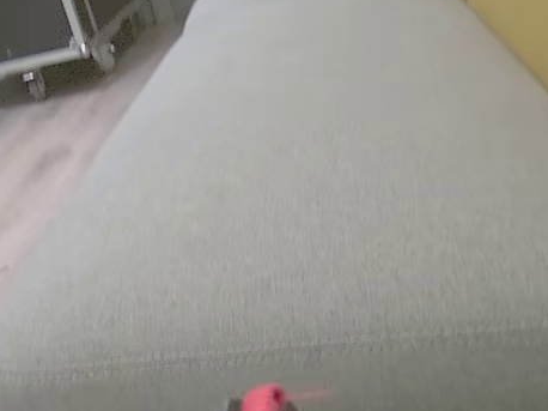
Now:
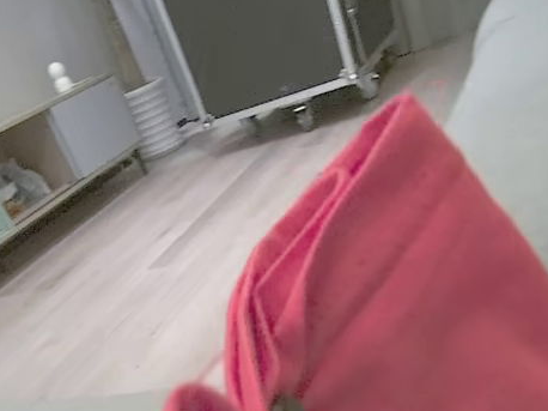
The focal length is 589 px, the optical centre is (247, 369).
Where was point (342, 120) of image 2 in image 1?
[79, 92]
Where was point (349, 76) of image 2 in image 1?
[80, 46]
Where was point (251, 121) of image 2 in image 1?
out of view
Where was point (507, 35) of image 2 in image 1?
[188, 40]
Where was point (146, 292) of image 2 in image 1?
out of view
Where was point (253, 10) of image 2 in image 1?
out of view
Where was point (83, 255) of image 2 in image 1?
out of view
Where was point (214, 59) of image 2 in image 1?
out of view
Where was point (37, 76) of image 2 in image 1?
out of view
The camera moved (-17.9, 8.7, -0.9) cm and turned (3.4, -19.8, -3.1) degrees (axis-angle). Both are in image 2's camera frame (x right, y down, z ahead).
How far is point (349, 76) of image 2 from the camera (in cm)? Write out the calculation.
Same point in image 1: (80, 46)
Lens distortion: small
Corrected for the turn = (80, 46) rotated by (-3.4, 19.8, 3.1) degrees = (305, 97)
Shift in x = 305 - 349 = -44 px
Pixels from centre = 305 - 247 = 58 px
Depth = (focal length · move right - pixels from centre · move ahead) / shift = (589 · (-17.9) - 58 · (-0.9)) / (-44) = (-10543.1 - (-52.2)) / (-44) = -10490.9 / (-44) = 238.4 cm
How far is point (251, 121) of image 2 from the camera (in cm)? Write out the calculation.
Same point in image 1: out of view, so can't triangulate
Estimated depth ≈ 308.8 cm
